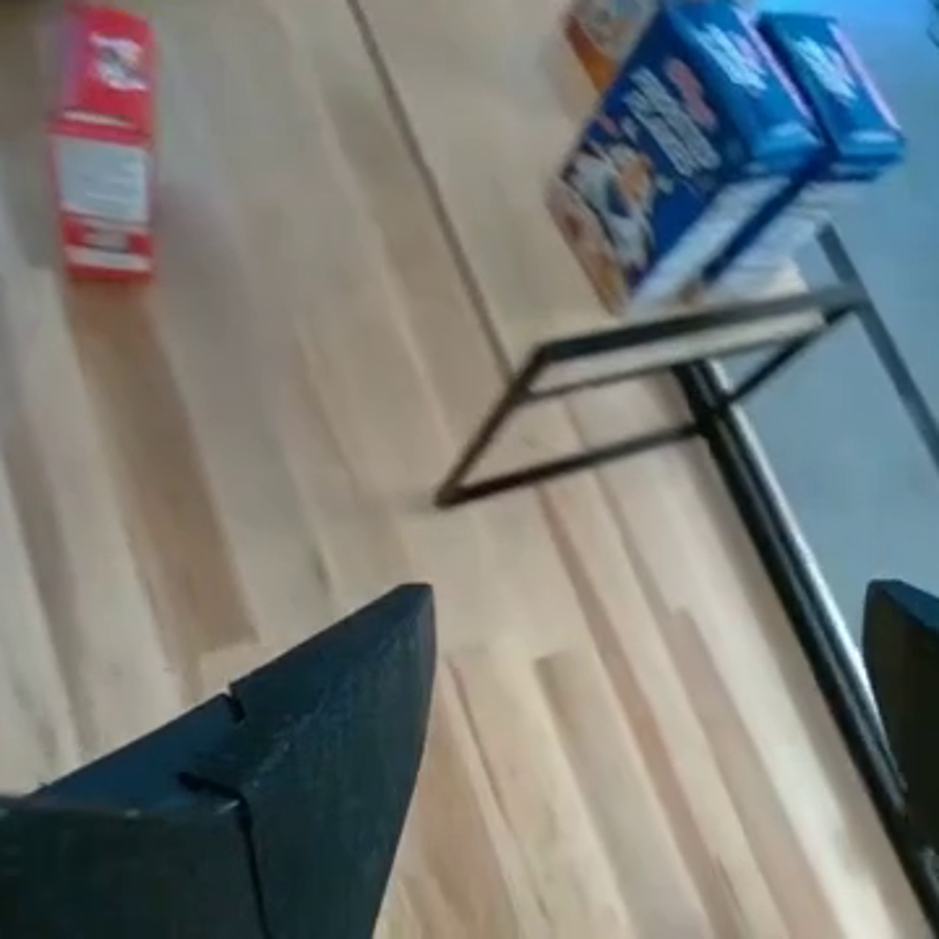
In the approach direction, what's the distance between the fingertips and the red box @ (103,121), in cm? I'd say 30.5 centimetres.
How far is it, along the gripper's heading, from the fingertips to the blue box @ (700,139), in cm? Approx. 26.1 centimetres.
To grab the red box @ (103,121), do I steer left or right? Easy: left.
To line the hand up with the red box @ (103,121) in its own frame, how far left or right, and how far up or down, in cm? It's 22.2 centimetres left and 6.9 centimetres up in the gripper's frame.
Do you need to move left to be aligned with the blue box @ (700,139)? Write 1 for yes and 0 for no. 0
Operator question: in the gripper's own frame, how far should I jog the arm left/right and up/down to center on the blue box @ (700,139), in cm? You'd move 3.6 centimetres right and 6.0 centimetres up.
